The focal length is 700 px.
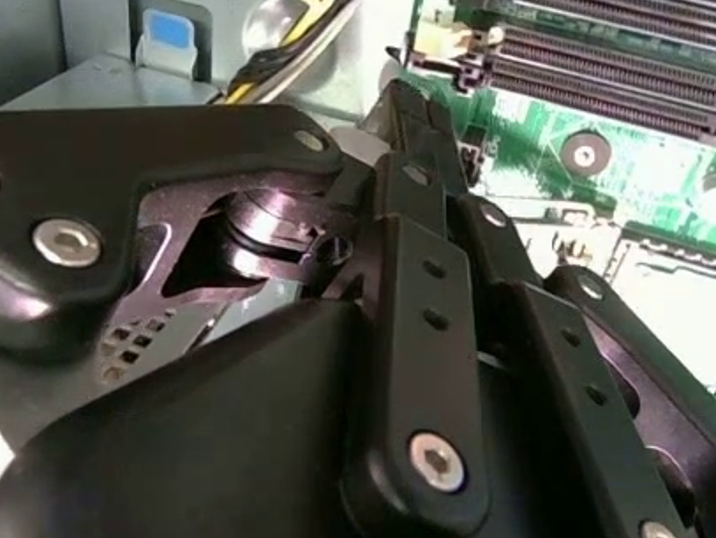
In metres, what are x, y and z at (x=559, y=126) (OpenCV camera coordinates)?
(0.049, -0.035, 0.171)

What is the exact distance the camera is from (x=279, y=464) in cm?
6.9

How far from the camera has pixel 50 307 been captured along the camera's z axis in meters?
0.07

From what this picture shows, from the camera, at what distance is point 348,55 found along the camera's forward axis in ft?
0.61

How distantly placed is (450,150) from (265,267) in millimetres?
52

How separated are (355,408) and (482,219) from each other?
67 millimetres

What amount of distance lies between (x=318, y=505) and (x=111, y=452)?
20mm

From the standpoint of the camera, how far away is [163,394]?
0.227ft

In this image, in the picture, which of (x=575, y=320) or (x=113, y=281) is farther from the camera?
(x=575, y=320)

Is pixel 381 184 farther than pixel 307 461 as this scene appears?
Yes

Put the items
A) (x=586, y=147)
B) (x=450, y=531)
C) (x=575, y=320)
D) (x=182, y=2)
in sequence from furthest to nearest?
(x=182, y=2), (x=586, y=147), (x=575, y=320), (x=450, y=531)

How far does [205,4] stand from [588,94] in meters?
0.11

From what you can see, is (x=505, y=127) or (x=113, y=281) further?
(x=505, y=127)

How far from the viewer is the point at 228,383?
0.243ft

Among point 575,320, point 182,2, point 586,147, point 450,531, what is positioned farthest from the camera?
point 182,2

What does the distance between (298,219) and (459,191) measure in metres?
0.04

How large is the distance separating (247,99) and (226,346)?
0.11m

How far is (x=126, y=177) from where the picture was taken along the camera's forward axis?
0.295 ft

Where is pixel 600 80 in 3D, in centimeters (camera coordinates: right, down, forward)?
(5.5, -4.3, 15.7)

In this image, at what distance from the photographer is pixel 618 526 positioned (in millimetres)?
73

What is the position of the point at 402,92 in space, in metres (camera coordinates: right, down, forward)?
(0.010, -0.040, 0.160)

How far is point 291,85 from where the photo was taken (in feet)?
0.65

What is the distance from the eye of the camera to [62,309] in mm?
72
